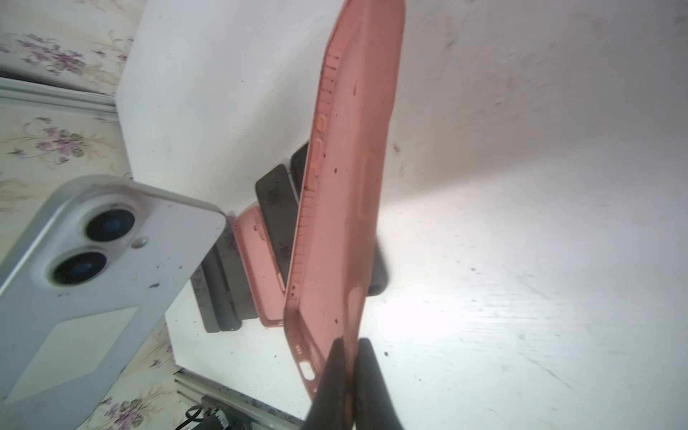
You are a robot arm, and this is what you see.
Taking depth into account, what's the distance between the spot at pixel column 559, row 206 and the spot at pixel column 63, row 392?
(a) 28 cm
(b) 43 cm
(a) 28 cm
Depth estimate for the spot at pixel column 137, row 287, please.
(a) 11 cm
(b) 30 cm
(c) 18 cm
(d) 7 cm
(a) 11 cm
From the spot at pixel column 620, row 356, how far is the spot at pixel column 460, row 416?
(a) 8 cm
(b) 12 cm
(b) 12 cm
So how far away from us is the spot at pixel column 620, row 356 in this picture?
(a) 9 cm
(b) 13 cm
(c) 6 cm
(b) 13 cm
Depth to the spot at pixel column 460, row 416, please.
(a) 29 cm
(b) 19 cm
(b) 19 cm
